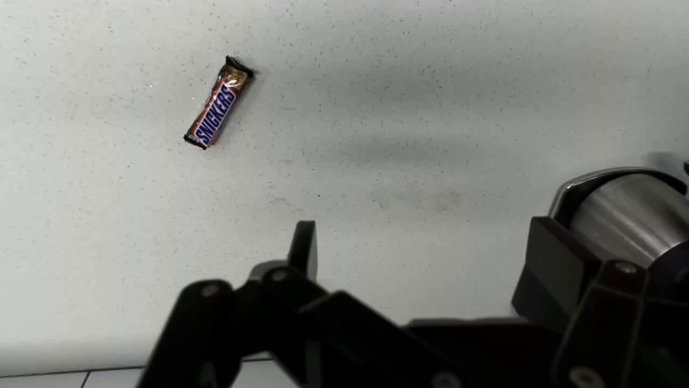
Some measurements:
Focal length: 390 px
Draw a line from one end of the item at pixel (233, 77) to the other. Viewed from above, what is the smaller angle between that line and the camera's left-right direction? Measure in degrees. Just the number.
55
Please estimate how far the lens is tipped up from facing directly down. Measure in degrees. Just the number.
32
